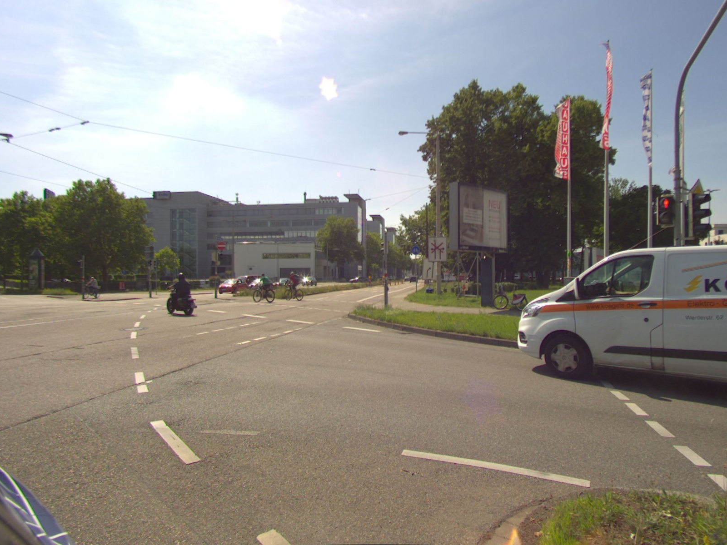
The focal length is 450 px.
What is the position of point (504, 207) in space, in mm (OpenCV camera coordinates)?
(6677, -2974, 21164)

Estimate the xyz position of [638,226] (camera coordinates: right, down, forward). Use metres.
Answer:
(24.08, -3.87, 38.74)

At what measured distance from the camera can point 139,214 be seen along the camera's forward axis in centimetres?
6680

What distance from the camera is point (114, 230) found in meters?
64.8

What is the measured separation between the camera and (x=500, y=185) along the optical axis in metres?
44.5

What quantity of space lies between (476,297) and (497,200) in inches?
230

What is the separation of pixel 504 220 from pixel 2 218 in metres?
64.5

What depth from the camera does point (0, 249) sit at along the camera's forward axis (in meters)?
61.4

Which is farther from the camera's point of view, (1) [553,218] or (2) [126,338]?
(1) [553,218]

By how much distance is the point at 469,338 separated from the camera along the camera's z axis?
10.9 meters

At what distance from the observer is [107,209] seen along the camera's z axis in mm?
64828

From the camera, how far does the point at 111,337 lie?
37.2 ft

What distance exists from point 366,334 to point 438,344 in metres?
2.65

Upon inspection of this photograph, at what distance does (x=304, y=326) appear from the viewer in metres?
14.0

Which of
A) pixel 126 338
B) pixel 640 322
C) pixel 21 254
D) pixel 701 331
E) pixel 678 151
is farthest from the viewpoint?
pixel 21 254

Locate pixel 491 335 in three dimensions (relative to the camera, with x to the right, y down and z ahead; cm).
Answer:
(305, 145, 1064)

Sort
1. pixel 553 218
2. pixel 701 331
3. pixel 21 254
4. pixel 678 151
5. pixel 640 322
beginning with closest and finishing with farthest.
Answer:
1. pixel 701 331
2. pixel 640 322
3. pixel 678 151
4. pixel 553 218
5. pixel 21 254

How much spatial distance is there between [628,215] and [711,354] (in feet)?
113

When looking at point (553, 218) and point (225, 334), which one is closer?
point (225, 334)

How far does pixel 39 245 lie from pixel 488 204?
205 ft

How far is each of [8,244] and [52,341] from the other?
61288 millimetres

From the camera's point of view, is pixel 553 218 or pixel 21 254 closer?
pixel 553 218

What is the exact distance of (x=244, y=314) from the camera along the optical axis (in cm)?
1868
